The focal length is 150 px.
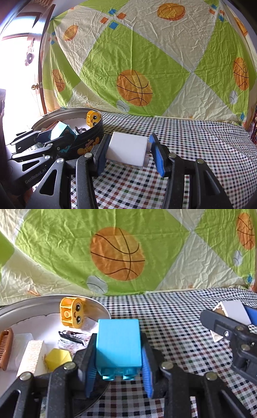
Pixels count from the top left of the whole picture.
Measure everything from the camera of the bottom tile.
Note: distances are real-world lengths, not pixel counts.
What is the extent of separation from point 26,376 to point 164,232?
0.45 meters

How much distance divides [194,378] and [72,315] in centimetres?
24.5

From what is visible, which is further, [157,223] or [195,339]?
[157,223]

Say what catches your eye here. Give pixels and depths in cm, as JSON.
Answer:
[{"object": "checked tablecloth", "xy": [171, 323], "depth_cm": 32.9}]

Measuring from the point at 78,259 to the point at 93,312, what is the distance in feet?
0.59

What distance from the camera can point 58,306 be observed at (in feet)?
1.04

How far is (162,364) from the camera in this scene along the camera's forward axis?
0.264 ft

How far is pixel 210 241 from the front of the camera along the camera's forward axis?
41.3cm

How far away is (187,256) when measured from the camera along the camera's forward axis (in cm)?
43.3

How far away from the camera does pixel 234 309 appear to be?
0.12 m

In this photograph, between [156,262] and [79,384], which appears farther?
[156,262]

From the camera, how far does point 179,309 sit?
1.259ft

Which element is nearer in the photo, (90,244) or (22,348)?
(22,348)

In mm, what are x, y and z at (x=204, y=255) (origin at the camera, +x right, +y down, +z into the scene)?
(266, -192, 438)

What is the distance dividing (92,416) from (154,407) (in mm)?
76

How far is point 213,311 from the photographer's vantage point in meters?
0.13

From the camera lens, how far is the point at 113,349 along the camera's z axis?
10.0cm

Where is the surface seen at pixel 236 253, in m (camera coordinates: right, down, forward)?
(0.442, -0.227, 0.444)
